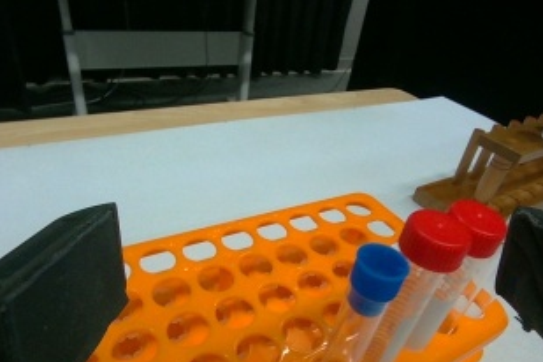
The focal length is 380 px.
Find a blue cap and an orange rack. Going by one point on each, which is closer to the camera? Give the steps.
Blue cap: pixel (382, 264), depth ≈ 11.4 cm
Orange rack: pixel (209, 348), depth ≈ 15.9 cm
Depths: 11.4 < 15.9
Answer: blue cap
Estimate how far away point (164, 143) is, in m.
0.389
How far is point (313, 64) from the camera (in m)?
2.599
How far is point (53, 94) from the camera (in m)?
1.888
